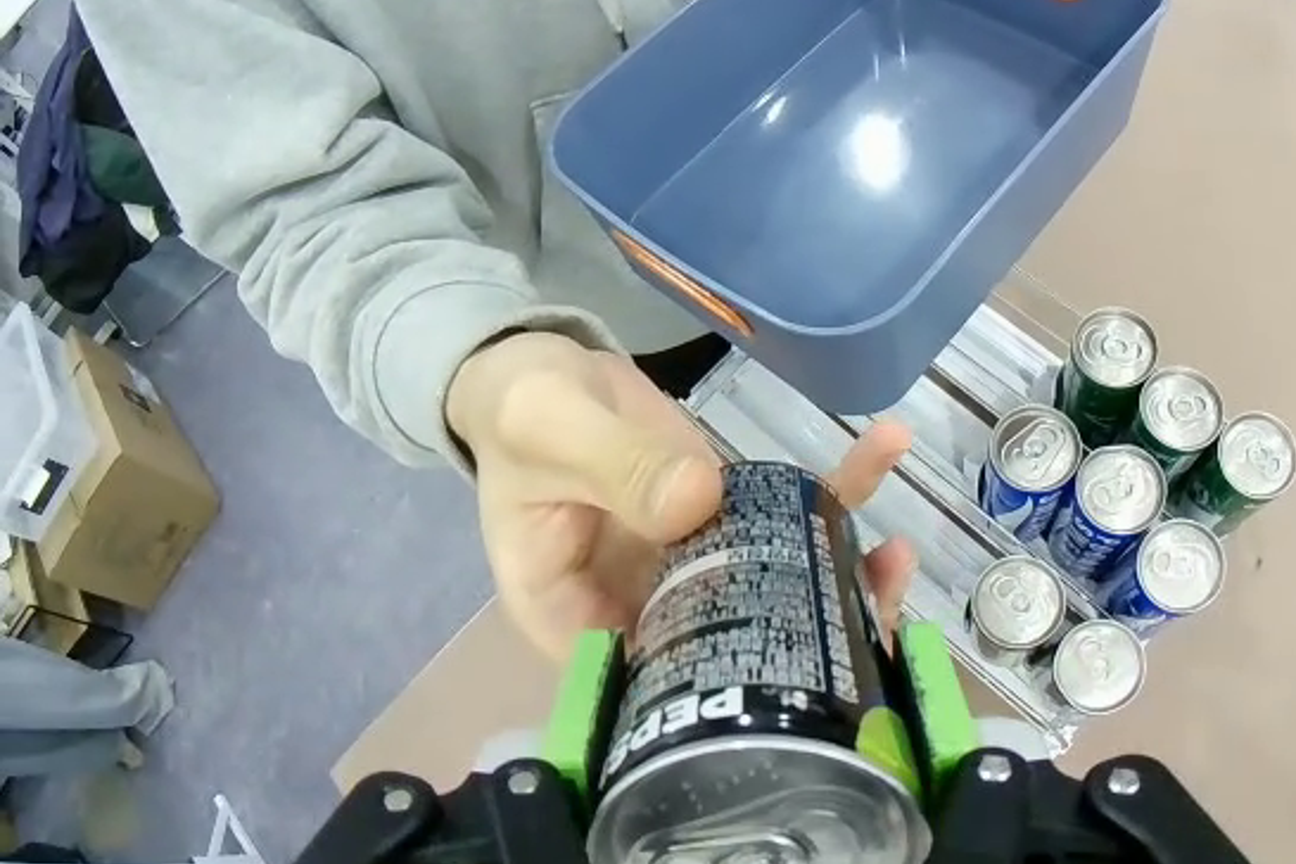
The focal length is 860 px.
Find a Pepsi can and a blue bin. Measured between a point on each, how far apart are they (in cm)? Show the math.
Pepsi can: at (1036, 445), depth ~ 45.9 cm
Blue bin: at (846, 136), depth ~ 46.1 cm
Offset in the image plane ~ 20.2 cm
Depth offset = 46.1 - 45.9 = 0.2 cm
Distance = sqrt(offset in the image plane**2 + depth offset**2) = sqrt(20.2**2 + 0.2**2) = 20.2 cm
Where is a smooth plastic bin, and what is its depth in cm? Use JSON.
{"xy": [43, 430], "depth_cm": 132.4}
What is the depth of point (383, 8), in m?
0.37
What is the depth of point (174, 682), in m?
1.62
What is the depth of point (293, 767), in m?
1.50
